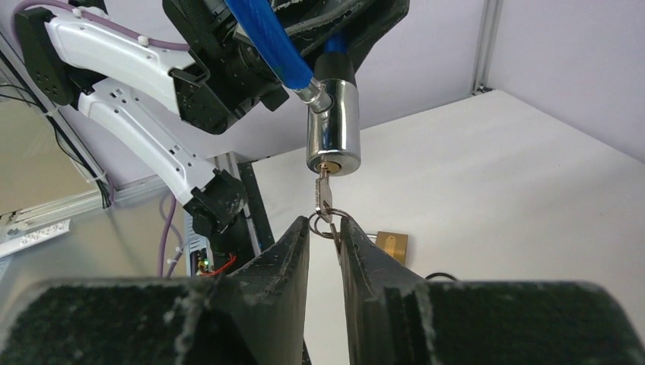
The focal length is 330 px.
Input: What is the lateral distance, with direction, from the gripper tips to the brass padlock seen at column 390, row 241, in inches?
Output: The left/right gap between the gripper fingers and the brass padlock seen at column 390, row 241 measures 4.2 in right.
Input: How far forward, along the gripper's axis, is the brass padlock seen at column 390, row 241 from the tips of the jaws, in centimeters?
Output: The along-axis distance from the fingertips to the brass padlock seen at column 390, row 241 works out to 18.5 cm.
